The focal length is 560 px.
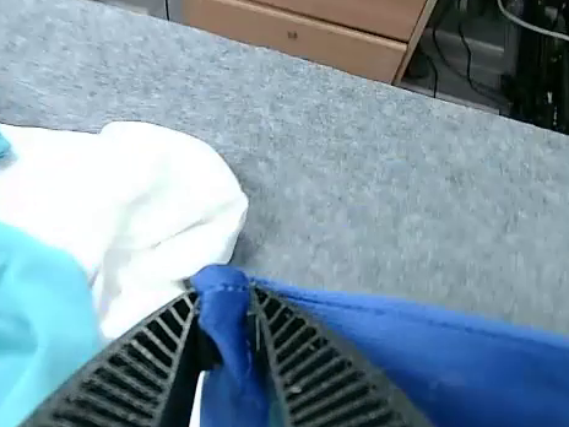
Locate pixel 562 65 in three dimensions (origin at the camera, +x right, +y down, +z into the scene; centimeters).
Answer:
(61.1, -32.6, 126.5)

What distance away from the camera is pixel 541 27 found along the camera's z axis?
53.43 inches

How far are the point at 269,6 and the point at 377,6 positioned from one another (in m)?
0.205

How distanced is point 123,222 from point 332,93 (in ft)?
0.622

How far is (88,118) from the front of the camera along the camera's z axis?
404 millimetres

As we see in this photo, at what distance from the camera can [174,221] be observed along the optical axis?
1.150 ft

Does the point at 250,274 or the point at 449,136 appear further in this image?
the point at 449,136

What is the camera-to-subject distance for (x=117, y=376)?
0.313 ft

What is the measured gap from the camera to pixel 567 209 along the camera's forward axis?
1.293 ft

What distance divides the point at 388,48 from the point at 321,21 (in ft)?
0.461

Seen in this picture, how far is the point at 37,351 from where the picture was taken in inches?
11.81

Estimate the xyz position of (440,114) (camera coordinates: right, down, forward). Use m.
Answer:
(0.117, -0.074, 0.426)

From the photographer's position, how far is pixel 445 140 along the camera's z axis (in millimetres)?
415

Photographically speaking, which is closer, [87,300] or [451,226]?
[87,300]

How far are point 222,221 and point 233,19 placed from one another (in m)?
0.844

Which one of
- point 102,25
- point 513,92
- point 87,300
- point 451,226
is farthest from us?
point 513,92

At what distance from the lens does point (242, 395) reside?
124 mm

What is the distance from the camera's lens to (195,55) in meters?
0.441

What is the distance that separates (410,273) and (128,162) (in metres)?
0.198

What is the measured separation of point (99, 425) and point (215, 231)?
10.50 inches

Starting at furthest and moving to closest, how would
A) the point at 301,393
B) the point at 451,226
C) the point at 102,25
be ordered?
the point at 102,25
the point at 451,226
the point at 301,393

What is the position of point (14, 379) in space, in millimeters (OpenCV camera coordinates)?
(-148, 91, 300)

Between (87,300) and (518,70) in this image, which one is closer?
(87,300)
